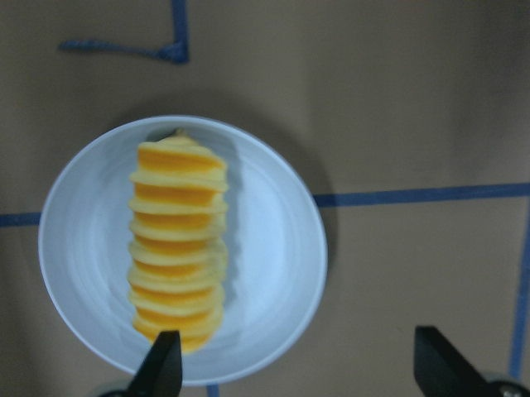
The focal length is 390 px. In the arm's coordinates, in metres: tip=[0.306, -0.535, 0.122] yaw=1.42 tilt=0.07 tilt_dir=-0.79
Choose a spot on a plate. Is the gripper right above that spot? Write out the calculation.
Plate: at (275, 237)
Where the gripper would land: (290, 247)
Gap right in the picture ~ -0.011 m
Gap up in the picture ~ 0.007 m
Picture right, in the arm's axes = (cos(yaw), sin(yaw)) = (cos(1.42), sin(1.42)) = (0.150, 0.989)
Picture up, in the arm's axes = (-sin(yaw), cos(yaw)) = (-0.989, 0.150)
Move = gap right * picture right + gap up * picture up = -0.011 * (0.150, 0.989) + 0.007 * (-0.989, 0.150) = (-0.009, -0.010) m
Target = tip + move = (0.306, -0.535) + (-0.009, -0.010) = (0.297, -0.545) m
Distance to move = sqrt((-0.009)**2 + (-0.010)**2) = 0.013 m
Lined up (within 0.02 m)? 0.013 < 0.02, so yes
